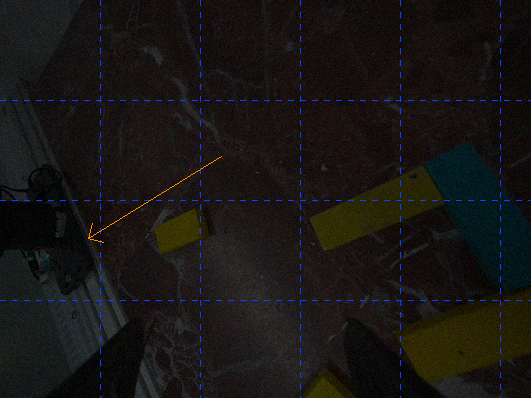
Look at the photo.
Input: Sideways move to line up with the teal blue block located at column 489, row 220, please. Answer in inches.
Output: right 6.4
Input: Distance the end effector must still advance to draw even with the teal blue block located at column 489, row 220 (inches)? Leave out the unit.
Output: 2.6
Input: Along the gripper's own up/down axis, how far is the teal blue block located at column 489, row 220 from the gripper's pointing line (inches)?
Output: up 0.4
